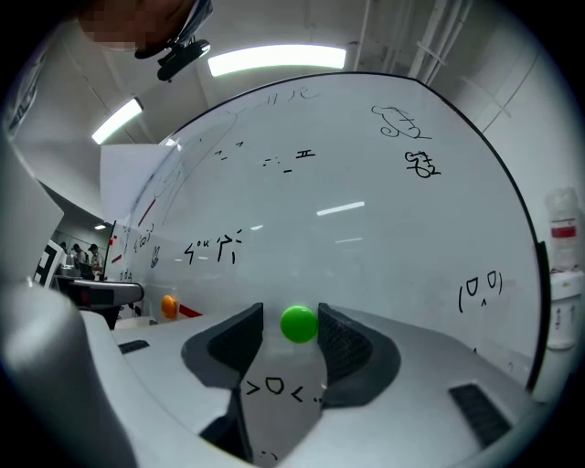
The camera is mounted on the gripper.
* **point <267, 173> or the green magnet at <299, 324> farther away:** Point <267, 173>.
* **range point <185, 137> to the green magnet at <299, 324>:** 54.2 centimeters.
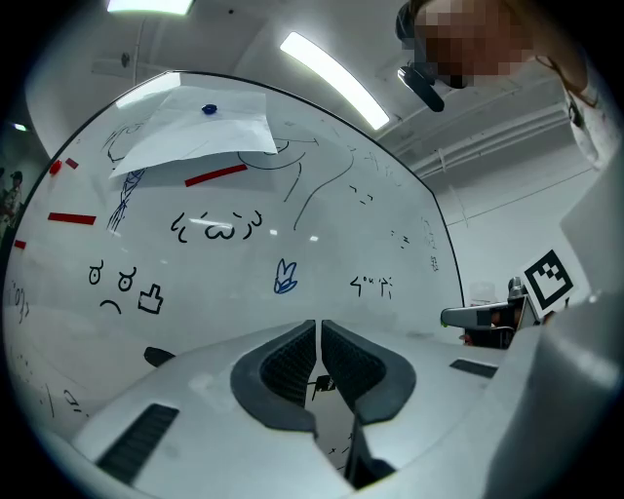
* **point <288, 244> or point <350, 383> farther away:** Point <288, 244>.
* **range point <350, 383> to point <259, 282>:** 11.4 centimeters.
